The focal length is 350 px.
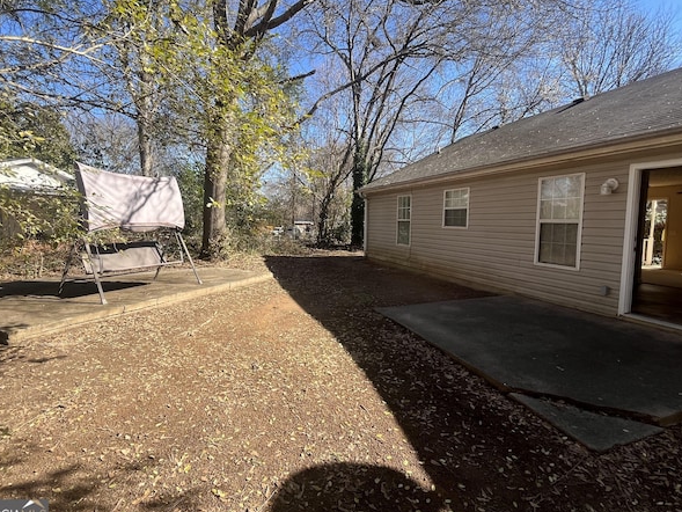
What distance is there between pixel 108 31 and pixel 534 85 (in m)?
19.9

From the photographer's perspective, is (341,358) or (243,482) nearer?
(243,482)

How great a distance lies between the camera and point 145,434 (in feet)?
7.73

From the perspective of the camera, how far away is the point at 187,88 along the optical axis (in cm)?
333

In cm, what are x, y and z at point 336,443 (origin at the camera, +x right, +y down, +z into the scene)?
(-3, 126, 236)

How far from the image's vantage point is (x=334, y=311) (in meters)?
5.64

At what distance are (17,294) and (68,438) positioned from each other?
188 inches

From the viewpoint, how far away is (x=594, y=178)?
5.30 metres

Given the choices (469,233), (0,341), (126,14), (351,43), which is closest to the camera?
(126,14)

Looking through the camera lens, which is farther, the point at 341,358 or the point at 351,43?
the point at 351,43

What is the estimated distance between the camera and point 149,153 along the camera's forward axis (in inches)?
481

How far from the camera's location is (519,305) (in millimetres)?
5935

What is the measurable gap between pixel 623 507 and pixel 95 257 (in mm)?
6391

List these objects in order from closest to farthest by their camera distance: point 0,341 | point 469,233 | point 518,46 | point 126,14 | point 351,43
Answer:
1. point 126,14
2. point 0,341
3. point 469,233
4. point 518,46
5. point 351,43

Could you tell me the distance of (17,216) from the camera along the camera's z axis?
241 cm

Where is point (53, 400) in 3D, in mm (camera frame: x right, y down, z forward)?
(-2283, 1143, 2734)

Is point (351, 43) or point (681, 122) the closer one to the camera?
point (681, 122)

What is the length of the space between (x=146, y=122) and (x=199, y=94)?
876 mm

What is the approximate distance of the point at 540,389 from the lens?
3.00 metres

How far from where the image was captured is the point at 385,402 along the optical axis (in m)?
2.90

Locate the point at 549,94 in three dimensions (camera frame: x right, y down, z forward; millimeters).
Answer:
(10381, -8068, 17255)

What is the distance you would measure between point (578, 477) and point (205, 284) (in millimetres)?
6157

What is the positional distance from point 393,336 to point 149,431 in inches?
113
